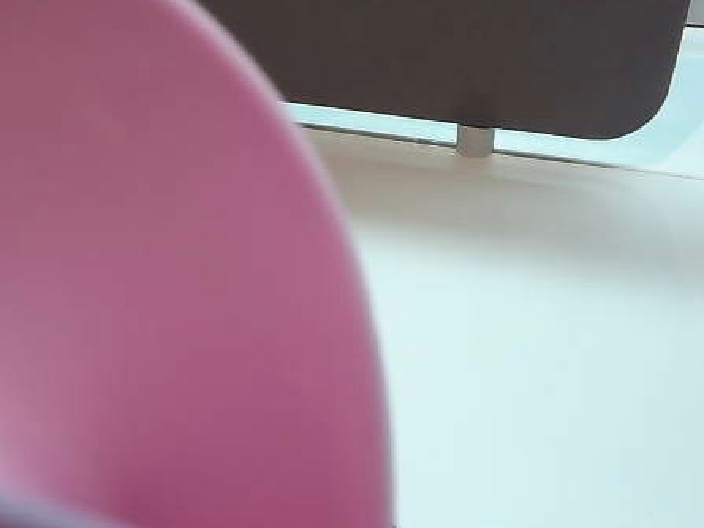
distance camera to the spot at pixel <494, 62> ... 414 millimeters.
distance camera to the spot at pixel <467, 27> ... 405 millimeters.
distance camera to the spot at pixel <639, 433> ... 280 millimeters.
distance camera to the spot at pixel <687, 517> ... 252 millimeters.
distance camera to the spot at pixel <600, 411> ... 290 millimeters.
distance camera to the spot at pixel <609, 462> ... 271 millimeters.
